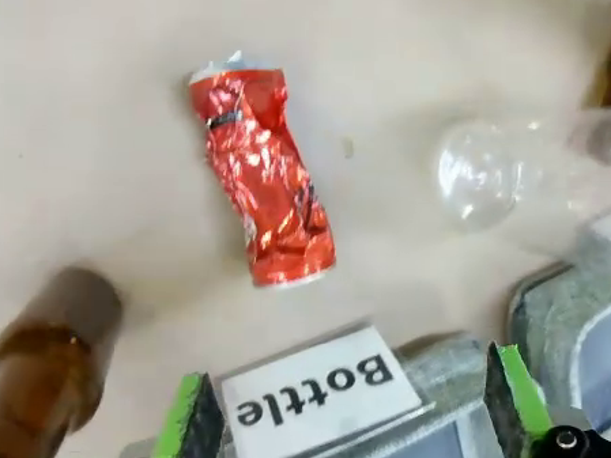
far object the crushed red can located at x=266, y=174 vs point x=519, y=7: Point x=519, y=7.
farther from lens, point x=53, y=190 or point x=86, y=386: Point x=53, y=190.
more distant of point x=475, y=249 / point x=188, y=19: Point x=475, y=249.
the crushed red can located at x=266, y=174 / point x=346, y=129 distance: 0.075 m.
point x=346, y=129 z-depth: 0.313 m.
point x=144, y=155 depth from viewpoint: 0.285 m.
